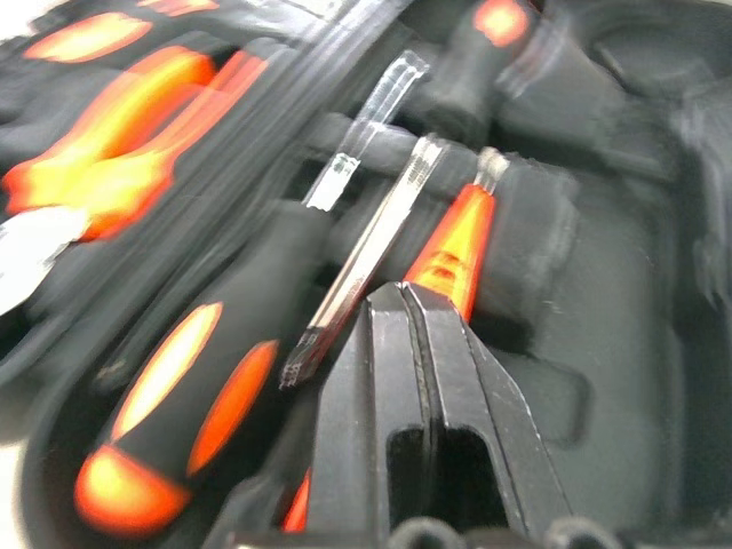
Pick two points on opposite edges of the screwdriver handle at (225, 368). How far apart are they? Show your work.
Actual size ≈ 7.5 cm
Edge pixels: (94, 525), (322, 254)
Apparent size = √((322 − 94)² + (525 − 254)²) = 354 px
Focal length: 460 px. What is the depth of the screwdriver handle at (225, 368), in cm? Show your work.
Distance = focal length × actual size ÷ apparent size = 460 × 7.5 ÷ 354 = 9.7 cm
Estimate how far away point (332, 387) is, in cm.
8.2
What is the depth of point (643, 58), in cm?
18.1
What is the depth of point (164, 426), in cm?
9.1
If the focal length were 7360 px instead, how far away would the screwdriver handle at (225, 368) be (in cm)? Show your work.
Distance = focal length × actual size ÷ apparent size = 7360 × 7.5 ÷ 354 = 155.9 cm
